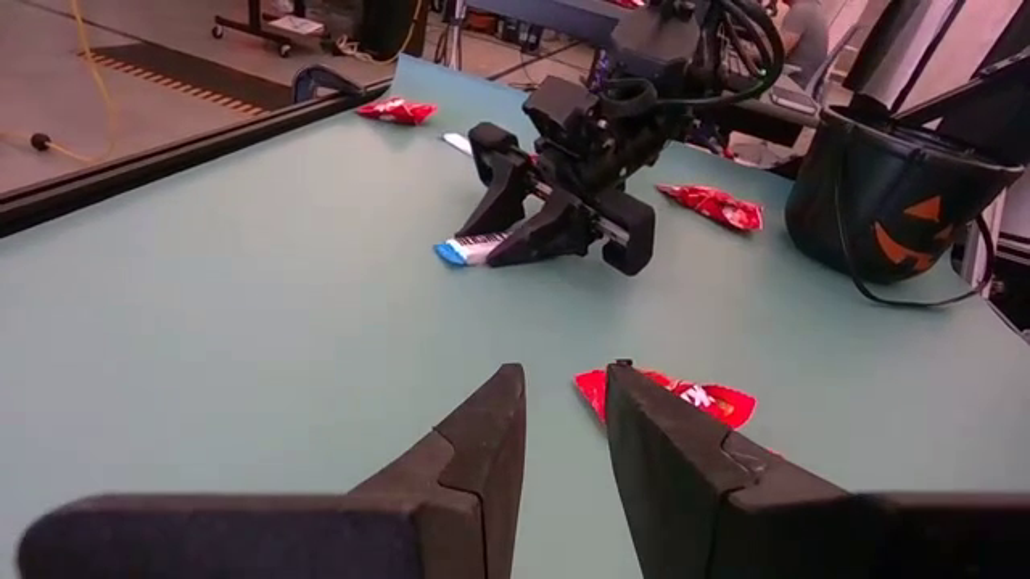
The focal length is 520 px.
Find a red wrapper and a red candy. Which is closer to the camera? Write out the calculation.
Red wrapper: pixel (731, 211), depth ≈ 56.3 cm
Red candy: pixel (720, 401), depth ≈ 29.3 cm
Compare the depths: 29.3 < 56.3
Closer to the camera: red candy
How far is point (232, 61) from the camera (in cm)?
340.7
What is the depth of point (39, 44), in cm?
295.4
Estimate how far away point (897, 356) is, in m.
0.409
